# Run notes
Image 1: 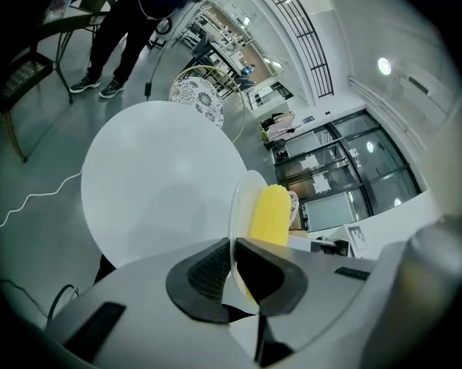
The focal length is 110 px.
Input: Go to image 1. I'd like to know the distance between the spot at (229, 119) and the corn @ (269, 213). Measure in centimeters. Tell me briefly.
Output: Approximately 273.4 cm.
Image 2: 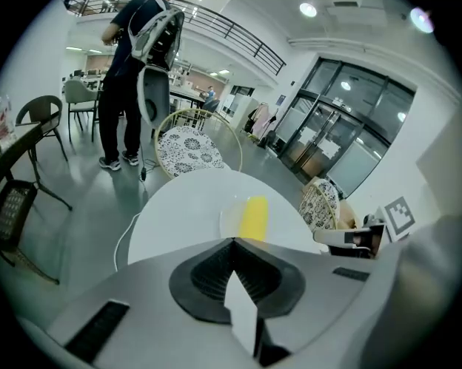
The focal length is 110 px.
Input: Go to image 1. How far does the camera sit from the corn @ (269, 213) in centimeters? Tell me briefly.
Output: Depth: 13.1 cm.
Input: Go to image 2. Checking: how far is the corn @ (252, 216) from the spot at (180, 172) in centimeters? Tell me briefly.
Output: 42.6 cm
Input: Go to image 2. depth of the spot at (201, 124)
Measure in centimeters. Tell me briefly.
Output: It's about 208.8 cm away.
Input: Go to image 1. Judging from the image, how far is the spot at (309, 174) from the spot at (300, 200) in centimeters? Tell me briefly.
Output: Around 91.8 cm.
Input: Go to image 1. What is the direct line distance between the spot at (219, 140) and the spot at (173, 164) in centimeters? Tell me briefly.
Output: ~22.9 cm
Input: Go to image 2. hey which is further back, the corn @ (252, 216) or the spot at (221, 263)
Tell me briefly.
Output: The corn @ (252, 216), by depth.
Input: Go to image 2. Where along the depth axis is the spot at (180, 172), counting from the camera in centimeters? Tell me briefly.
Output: It's about 51.9 cm away.
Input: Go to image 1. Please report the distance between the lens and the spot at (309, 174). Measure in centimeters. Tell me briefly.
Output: Looks like 324.6 cm.
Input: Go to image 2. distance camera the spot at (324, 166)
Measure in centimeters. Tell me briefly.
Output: Roughly 276.7 cm.
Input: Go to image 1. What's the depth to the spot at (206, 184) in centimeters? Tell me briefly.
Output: Roughly 30.8 cm.
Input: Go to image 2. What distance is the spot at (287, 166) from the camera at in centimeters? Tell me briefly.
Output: Its depth is about 372.9 cm.
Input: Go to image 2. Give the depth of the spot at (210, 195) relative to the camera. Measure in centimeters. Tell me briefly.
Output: The spot at (210, 195) sits about 27.0 cm away.
